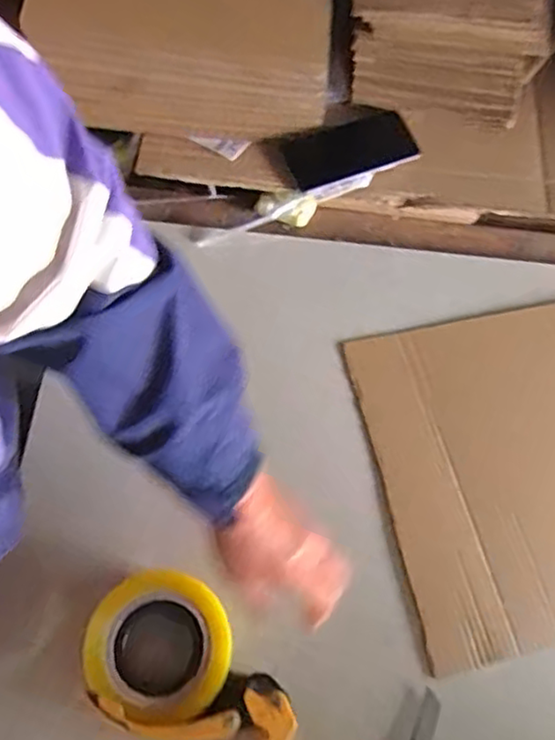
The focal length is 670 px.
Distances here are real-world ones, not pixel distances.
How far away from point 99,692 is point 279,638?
16.8 cm

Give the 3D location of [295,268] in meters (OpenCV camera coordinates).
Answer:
(0.021, -0.122, 0.781)

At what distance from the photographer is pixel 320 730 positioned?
1.988 feet

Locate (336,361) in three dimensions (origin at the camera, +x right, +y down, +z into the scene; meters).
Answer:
(0.066, -0.012, 0.750)

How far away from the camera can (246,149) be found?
32.35 inches

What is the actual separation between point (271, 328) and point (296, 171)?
0.700ft

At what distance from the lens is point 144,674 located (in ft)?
1.838

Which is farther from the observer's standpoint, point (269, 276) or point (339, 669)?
point (269, 276)

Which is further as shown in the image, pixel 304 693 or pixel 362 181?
pixel 362 181

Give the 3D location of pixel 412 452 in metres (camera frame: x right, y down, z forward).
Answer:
(0.143, 0.084, 0.712)

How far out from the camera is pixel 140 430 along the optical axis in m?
0.445

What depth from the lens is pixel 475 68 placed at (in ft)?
2.637

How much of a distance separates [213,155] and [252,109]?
0.242 ft

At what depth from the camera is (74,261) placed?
35.3cm

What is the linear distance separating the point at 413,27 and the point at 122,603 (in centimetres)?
71.5

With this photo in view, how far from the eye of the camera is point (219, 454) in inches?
17.84

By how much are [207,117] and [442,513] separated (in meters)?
0.545

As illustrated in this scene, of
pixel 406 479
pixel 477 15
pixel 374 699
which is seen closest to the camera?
pixel 374 699

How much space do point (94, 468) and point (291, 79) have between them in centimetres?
51.1

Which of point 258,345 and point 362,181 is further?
point 362,181

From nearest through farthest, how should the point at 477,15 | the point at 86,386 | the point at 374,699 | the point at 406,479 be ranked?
the point at 86,386 → the point at 374,699 → the point at 406,479 → the point at 477,15

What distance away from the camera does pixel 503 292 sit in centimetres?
80.4

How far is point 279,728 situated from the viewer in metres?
0.538
